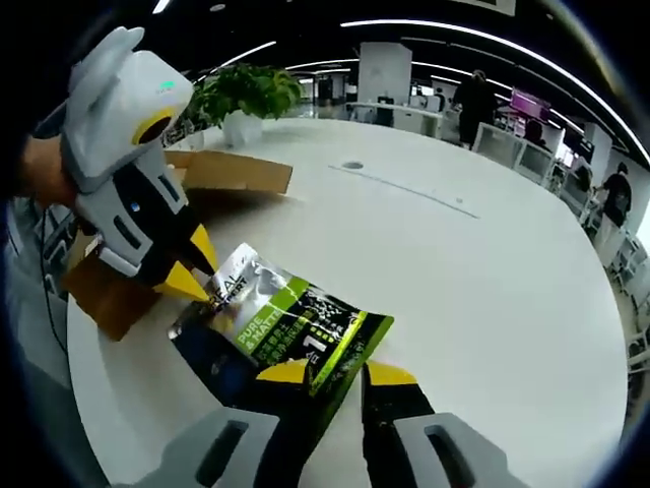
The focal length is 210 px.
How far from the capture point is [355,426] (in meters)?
0.105

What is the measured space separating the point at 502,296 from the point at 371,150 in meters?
0.455

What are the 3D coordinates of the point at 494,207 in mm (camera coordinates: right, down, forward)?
(294, -98, 308)

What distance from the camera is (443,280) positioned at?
0.625 feet

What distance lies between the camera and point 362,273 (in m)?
0.196

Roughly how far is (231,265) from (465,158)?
0.727 m

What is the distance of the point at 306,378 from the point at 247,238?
7.50 inches

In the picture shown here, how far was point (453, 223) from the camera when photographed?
0.262 meters

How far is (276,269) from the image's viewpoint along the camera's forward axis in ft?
0.622

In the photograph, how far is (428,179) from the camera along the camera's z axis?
0.369 m

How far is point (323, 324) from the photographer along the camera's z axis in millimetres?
151

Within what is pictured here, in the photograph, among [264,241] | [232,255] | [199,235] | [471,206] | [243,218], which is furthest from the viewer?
[471,206]

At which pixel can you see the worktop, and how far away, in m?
(488, 275), 0.194 m

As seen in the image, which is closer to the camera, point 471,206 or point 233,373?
point 233,373

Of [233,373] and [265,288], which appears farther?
[265,288]

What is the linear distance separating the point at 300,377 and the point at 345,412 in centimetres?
6.0

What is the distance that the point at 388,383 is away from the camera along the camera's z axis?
0.262 feet

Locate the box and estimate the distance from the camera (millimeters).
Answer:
(239, 172), 200 millimeters

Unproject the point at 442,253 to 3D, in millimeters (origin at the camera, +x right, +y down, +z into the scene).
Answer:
(119, -8, 217)
